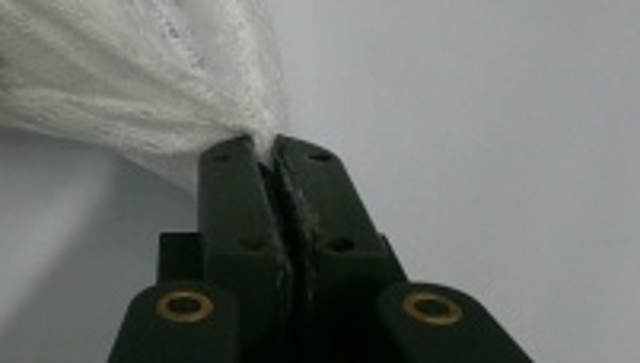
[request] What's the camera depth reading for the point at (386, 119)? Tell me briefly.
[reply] Roughly 14.2 centimetres from the viewpoint.
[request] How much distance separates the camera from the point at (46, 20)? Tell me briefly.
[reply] Approximately 9.2 centimetres.
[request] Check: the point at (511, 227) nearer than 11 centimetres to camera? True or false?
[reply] false
